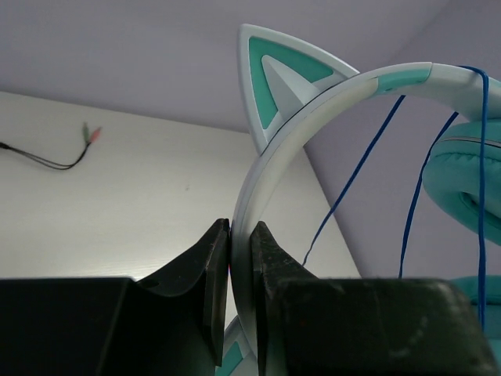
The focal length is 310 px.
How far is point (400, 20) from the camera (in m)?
0.682
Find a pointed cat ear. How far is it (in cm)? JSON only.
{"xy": [284, 70], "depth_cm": 12.3}
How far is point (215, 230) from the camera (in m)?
0.127
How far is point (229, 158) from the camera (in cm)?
77.8
